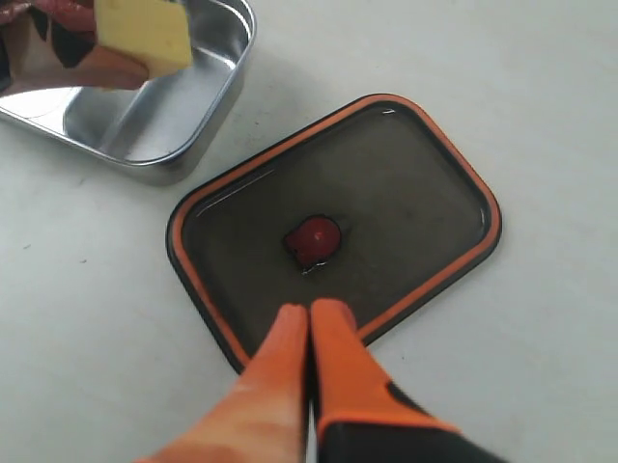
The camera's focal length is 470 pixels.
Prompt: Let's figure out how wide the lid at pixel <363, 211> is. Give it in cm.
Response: 15.8

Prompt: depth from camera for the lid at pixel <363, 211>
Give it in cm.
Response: 35.5

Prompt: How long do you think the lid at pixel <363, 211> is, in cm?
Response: 22.3

